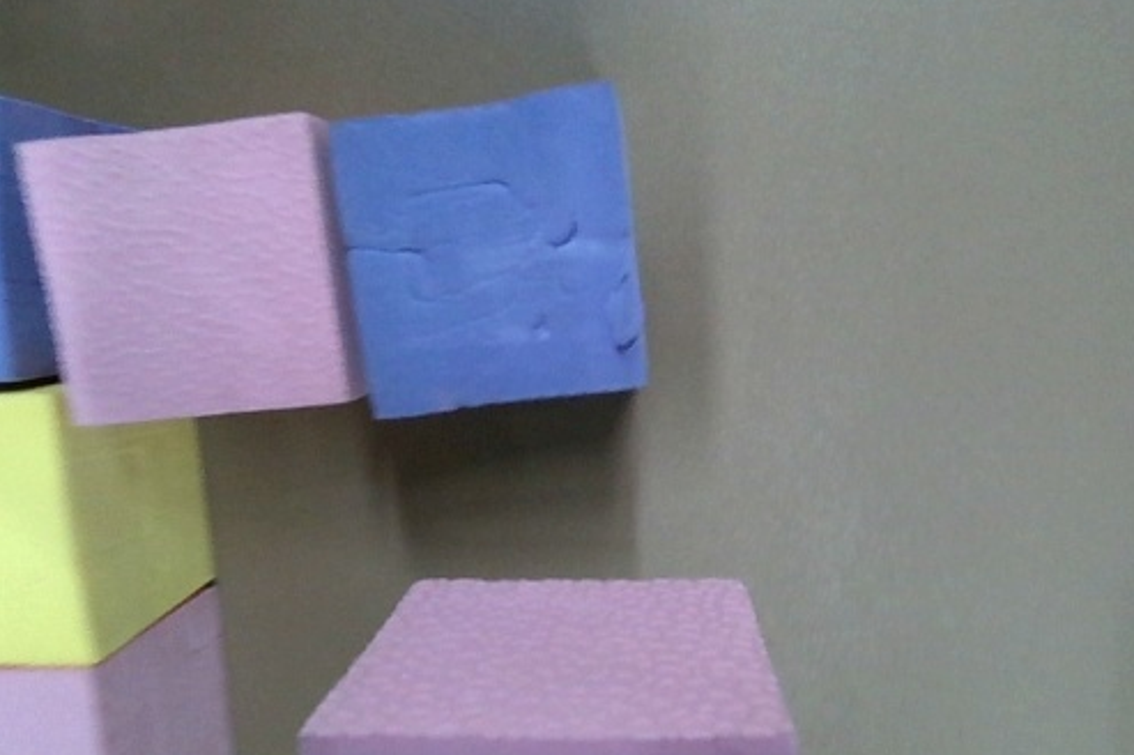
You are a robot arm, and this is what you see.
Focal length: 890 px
The purple block at pixel [484, 245] is approximately 60 millimetres in width.
The depth at the pink block at pixel [47, 740] is 206 millimetres.
Taking depth into account, the yellow block at pixel [28, 523] and the pink block at pixel [47, 740] are 52 millimetres apart.
